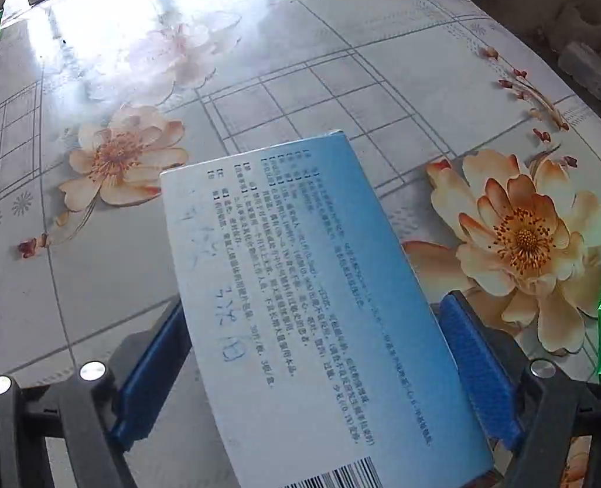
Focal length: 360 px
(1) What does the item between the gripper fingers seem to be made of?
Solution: It seems to be made of thin cardboard.
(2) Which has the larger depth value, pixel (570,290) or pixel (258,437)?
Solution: pixel (570,290)
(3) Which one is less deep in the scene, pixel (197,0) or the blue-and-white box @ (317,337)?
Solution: blue-and-white box @ (317,337)
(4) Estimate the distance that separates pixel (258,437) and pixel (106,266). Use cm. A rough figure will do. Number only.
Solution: 10
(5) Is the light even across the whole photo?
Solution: No, there is a bright glare at the top left, while the top right corner is dark.
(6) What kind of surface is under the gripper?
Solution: It is a pale surface, like a tablecloth, with a pattern of flowers and grid lines.
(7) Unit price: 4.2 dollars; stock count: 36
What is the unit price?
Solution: The unit price is 4.2 dollars.
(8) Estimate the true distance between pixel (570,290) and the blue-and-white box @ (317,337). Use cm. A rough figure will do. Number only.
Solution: 13
